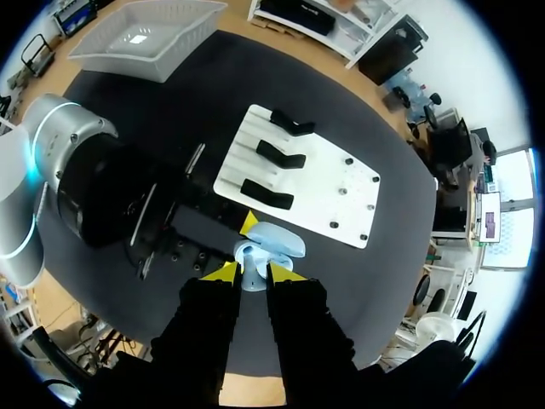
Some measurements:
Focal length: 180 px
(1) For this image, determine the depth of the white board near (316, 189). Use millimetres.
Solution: It's about 282 mm away.
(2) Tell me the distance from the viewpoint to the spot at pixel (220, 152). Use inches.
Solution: 10.1 in or so.
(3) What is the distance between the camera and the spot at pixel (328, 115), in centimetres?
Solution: Its depth is about 31.0 cm.
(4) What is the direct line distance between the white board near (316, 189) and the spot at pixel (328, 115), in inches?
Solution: Best guess: 6.2 in.
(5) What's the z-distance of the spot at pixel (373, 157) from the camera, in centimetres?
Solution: Around 33.0 cm.
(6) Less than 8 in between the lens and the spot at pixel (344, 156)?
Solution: No.
